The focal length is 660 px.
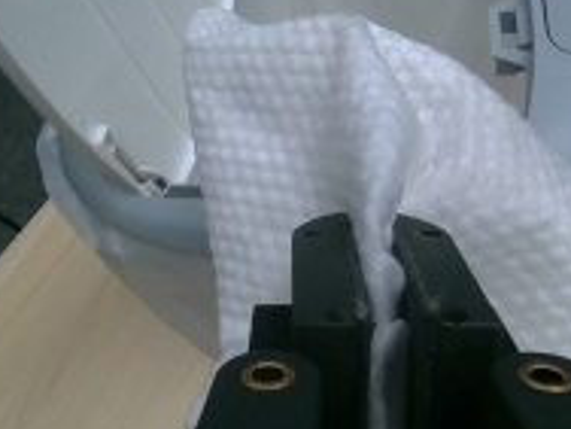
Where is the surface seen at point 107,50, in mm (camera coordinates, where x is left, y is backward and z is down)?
(57, -214, -52)

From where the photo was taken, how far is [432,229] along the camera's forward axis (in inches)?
4.27

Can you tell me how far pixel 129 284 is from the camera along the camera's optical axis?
0.255 meters

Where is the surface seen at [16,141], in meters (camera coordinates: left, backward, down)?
(0.634, -1.580, -0.172)

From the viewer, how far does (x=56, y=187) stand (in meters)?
0.251

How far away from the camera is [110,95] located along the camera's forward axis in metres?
0.212

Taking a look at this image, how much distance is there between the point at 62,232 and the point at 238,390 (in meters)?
0.504

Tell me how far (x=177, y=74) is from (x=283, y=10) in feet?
0.318

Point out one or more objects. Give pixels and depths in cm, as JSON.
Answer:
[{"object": "towel", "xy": [378, 150], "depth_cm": 12.6}]

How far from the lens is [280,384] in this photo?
70mm

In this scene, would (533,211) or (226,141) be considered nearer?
(533,211)

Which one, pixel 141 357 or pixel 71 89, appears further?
pixel 141 357

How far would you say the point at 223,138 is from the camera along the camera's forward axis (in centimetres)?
15.5

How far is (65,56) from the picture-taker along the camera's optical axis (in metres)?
0.189

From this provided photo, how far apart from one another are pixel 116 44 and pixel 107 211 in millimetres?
55

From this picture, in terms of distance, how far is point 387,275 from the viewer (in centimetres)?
10.0

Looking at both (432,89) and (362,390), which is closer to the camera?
(362,390)
